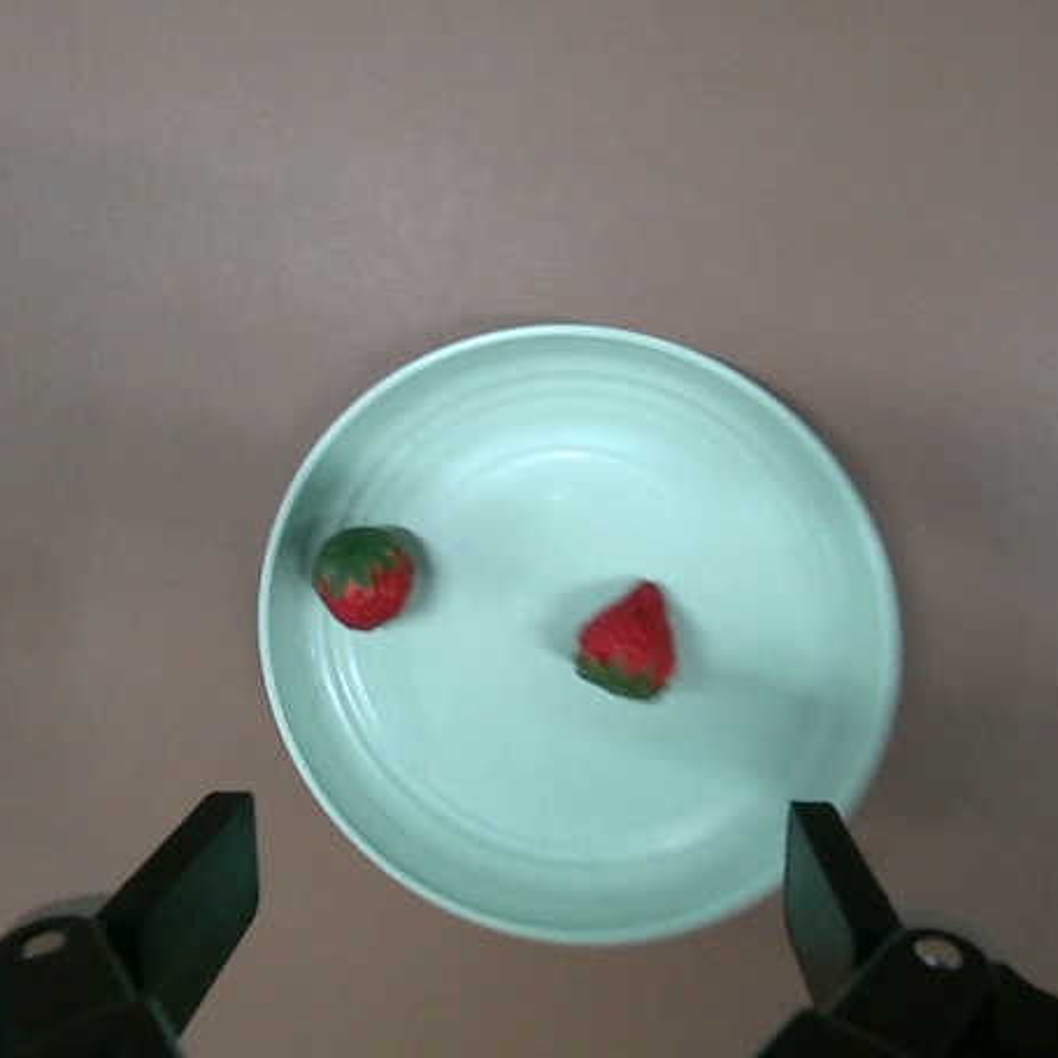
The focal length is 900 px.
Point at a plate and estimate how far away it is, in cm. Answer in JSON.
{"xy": [526, 875], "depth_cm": 30.7}
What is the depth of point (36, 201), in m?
0.302
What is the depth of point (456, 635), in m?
0.305
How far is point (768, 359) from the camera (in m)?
0.280
